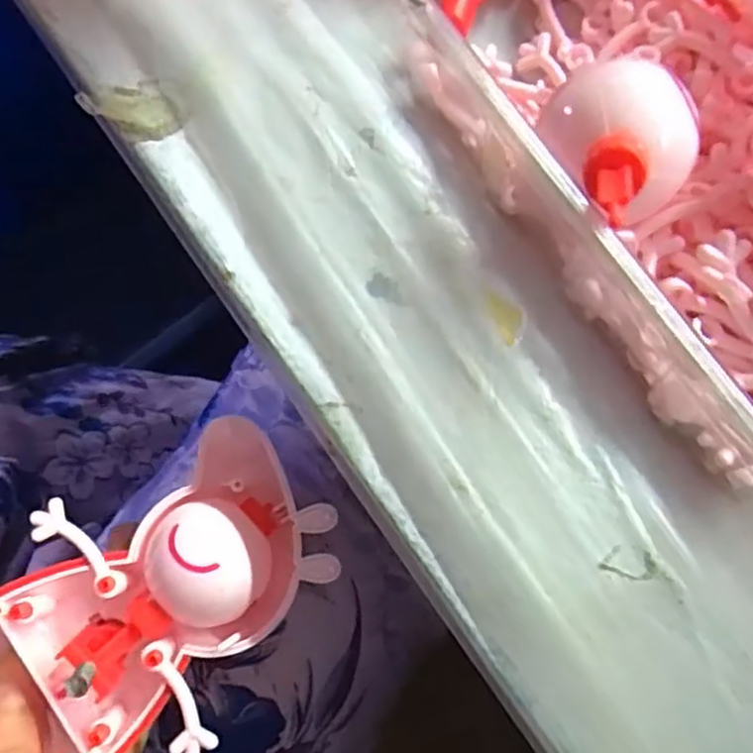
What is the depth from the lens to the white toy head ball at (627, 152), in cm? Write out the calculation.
Opposite edges: (574, 70), (677, 193)
True span across the view ≈ 3.4 cm
Apparent span = sqrt((677 - 574)^2 + (193 - 70)^2) = 160 px
Focal length ≈ 700 px
Depth = focal length * true span / apparent span = 700 * 3.4 / 160 = 14.9 cm
